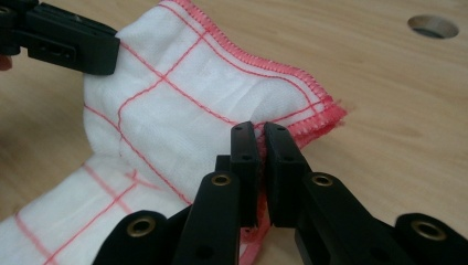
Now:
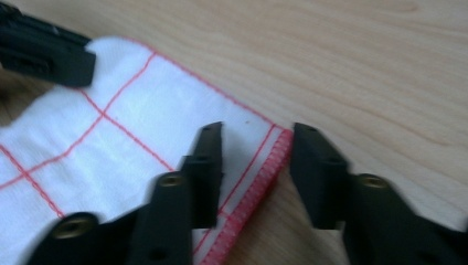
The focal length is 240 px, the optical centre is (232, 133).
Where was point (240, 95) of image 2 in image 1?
hidden
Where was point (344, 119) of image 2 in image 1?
hidden
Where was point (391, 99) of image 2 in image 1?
hidden
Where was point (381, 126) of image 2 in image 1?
hidden
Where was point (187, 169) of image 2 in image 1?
on the gripper
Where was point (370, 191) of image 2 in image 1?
on the gripper
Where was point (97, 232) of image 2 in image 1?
on the gripper
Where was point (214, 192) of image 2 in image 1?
on the gripper
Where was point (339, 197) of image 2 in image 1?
on the gripper
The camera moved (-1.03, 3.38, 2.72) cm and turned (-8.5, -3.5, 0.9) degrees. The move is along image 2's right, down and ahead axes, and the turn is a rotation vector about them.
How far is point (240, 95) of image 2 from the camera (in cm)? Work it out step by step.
Same point in image 1: hidden, so can't triangulate
Estimated depth ≈ 14.9 cm
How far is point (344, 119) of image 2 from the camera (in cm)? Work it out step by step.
Same point in image 1: hidden, so can't triangulate
Estimated depth ≈ 13.3 cm
